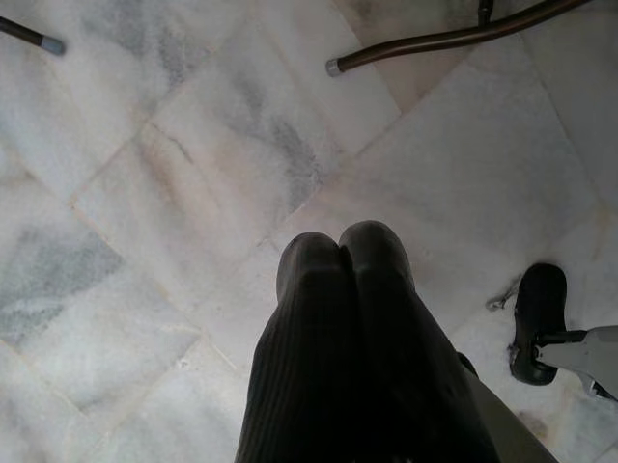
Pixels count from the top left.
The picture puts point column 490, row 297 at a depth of 0.642m.
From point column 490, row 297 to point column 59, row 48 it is 0.834m.
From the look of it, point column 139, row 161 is 0.659m from the camera.
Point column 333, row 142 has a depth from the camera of 0.652m.
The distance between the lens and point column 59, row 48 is 0.651m.
